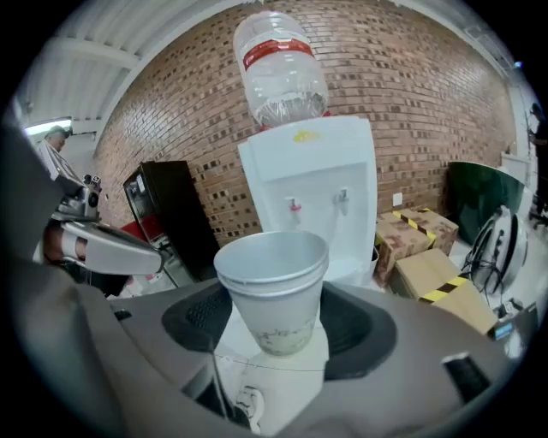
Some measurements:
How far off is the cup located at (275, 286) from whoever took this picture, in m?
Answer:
The cup located at (275, 286) sits 0.053 m from the camera.
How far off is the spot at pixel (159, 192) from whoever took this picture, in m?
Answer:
The spot at pixel (159, 192) sits 0.626 m from the camera.
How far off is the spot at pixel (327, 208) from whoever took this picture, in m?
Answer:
The spot at pixel (327, 208) sits 0.285 m from the camera.
